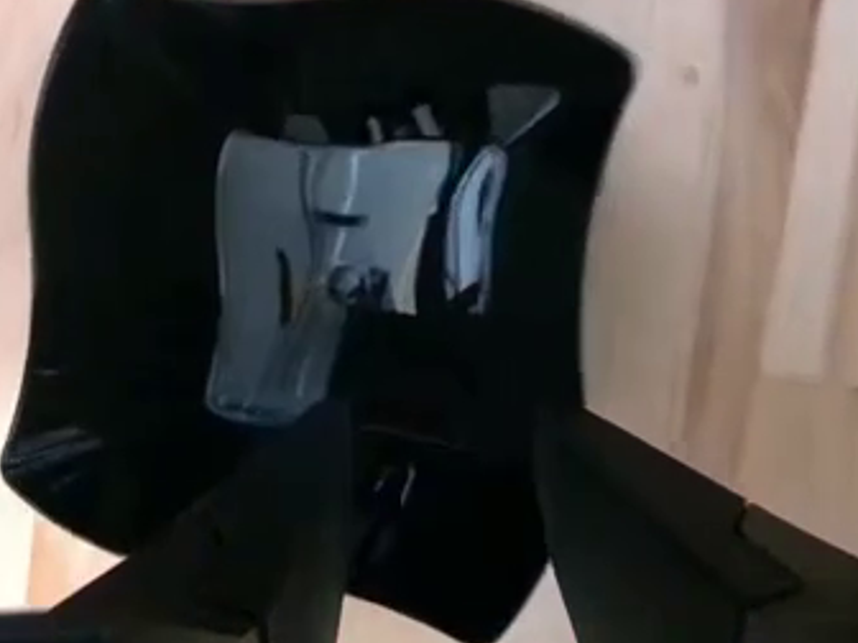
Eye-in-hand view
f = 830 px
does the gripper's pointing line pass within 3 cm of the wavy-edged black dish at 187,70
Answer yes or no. no
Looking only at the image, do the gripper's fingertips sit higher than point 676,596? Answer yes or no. yes
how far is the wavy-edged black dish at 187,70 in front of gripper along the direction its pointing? 4.0 cm
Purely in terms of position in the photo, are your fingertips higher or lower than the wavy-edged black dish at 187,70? lower
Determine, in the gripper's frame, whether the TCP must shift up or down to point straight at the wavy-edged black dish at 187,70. up
